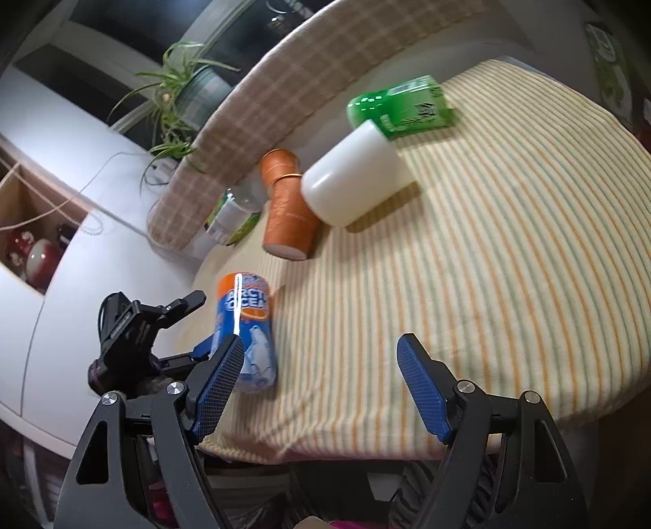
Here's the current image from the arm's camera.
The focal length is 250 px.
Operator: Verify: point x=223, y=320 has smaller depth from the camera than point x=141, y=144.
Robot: Yes.
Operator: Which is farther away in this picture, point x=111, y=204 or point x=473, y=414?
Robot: I'd go with point x=111, y=204.
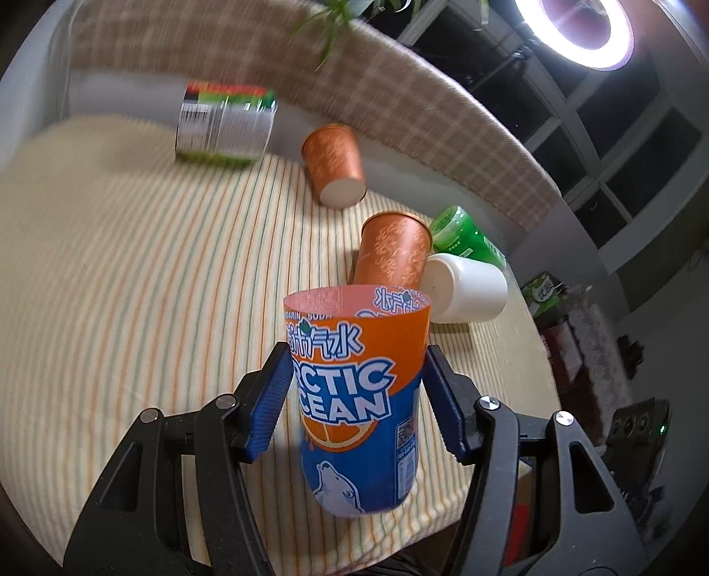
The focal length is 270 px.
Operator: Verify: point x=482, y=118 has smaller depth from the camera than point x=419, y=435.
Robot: No.
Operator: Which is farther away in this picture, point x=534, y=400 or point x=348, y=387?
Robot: I'd go with point x=534, y=400.
